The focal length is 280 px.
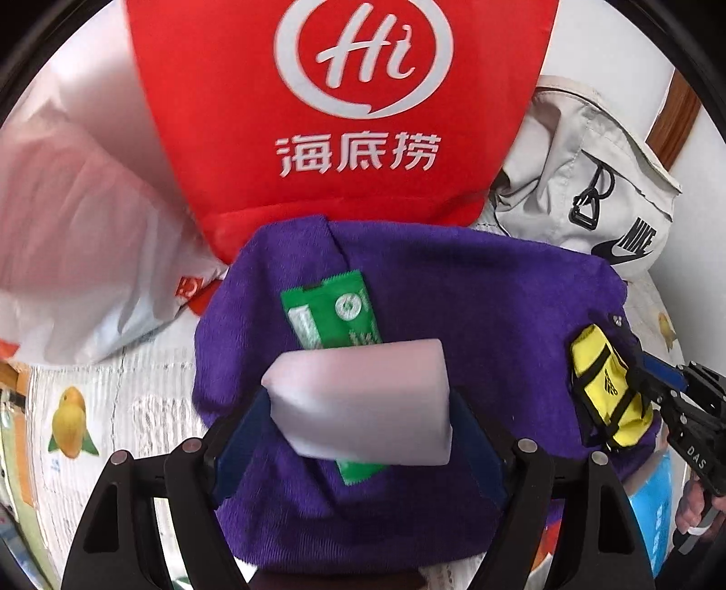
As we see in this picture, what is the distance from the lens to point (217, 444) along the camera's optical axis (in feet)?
0.232

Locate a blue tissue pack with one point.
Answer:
(654, 508)

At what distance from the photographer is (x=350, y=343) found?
0.173 m

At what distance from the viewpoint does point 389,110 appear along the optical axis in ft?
0.386

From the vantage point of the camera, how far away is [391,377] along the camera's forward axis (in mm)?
107

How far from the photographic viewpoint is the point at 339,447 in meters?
0.117

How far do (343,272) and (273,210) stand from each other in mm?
65

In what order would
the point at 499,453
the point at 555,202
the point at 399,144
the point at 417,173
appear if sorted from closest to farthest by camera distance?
the point at 499,453
the point at 399,144
the point at 417,173
the point at 555,202

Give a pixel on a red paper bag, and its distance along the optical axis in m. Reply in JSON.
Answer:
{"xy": [345, 114], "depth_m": 0.117}

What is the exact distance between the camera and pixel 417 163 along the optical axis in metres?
0.154

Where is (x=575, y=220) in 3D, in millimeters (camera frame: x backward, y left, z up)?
(-180, -191, 83)

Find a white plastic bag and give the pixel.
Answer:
(77, 236)

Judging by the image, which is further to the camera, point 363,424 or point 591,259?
point 591,259

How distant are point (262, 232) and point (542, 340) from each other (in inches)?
8.97

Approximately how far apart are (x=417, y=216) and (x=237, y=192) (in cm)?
12.8

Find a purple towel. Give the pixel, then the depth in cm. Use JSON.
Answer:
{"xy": [477, 309], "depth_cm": 20.0}

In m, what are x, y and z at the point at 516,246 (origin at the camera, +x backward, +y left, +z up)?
(-0.197, -0.129, 0.056)

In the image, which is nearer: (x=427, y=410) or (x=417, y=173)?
(x=427, y=410)

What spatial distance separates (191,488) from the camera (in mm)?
52

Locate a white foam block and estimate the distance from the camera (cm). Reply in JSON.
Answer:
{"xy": [363, 400], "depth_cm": 10.5}

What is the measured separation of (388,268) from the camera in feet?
0.661

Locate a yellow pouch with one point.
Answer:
[608, 400]

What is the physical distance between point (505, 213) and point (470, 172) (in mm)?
101
